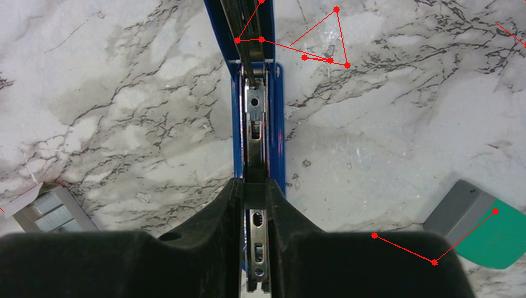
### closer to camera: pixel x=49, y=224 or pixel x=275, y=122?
pixel x=275, y=122

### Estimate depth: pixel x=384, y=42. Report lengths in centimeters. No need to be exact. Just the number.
16

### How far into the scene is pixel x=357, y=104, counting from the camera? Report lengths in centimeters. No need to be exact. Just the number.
17

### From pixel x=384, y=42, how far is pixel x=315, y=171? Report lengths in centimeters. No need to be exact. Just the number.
9

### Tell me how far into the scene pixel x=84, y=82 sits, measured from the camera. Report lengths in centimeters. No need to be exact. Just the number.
18

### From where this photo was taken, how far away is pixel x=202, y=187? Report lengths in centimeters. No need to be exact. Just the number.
19

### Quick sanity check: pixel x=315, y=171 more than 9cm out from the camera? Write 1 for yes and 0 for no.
1

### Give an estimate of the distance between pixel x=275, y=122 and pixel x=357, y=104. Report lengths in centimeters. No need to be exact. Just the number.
5

